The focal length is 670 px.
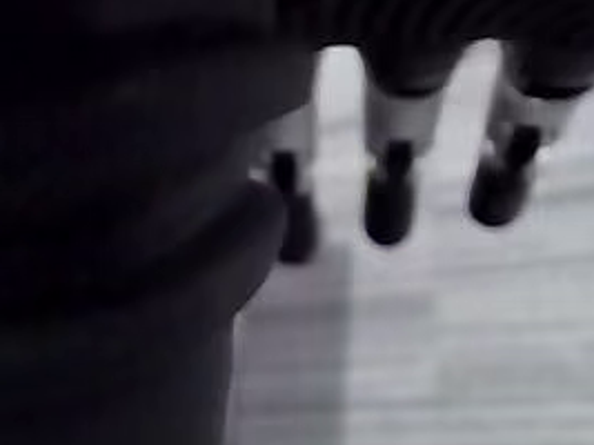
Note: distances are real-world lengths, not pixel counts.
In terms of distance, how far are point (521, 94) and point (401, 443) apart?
1.566 feet

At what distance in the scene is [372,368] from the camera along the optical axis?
22.87 inches

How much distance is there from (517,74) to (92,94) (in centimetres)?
7.0

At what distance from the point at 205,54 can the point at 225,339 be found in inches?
1.15

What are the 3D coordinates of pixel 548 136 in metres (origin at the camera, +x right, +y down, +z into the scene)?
(0.049, -0.017, 0.130)

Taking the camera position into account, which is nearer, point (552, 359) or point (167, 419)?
point (167, 419)

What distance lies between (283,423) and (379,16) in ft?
1.81

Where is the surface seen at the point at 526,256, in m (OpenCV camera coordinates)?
(0.200, 0.030, 0.573)

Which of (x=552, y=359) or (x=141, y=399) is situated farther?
(x=552, y=359)

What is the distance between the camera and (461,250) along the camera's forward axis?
59.7 cm

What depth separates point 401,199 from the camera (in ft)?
0.53

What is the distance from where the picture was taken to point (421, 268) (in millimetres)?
603

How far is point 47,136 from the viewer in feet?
0.16

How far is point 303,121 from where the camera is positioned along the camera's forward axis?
11.6 centimetres

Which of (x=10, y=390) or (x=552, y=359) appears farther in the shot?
(x=552, y=359)

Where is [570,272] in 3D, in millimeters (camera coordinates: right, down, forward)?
(231, 42, 553)

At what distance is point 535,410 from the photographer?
517mm

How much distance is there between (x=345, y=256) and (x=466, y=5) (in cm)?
56.5

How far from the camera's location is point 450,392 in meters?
0.55

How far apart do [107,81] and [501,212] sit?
0.14m

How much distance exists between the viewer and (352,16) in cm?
7.5
